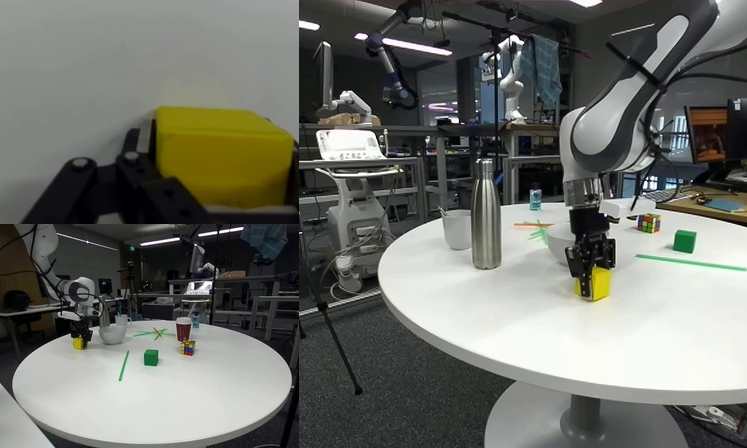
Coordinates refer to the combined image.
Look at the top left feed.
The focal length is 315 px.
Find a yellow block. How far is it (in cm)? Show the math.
Position in the image: (224, 164)
Edges: (156, 153), (291, 162)
Size in the image = √((291 - 156)² + (162 - 153)²) = 135 px
True size ≈ 5.3 cm
Distance from the camera = focal length · true size / size in the image = 315 · 5.3 / 135 = 12.4 cm
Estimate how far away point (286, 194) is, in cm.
12.8
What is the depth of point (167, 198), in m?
0.093
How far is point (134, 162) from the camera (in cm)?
12.3
